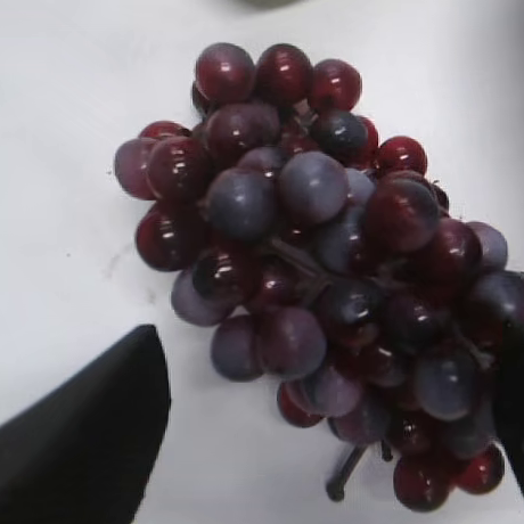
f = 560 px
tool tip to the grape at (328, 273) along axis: 0.032 metres
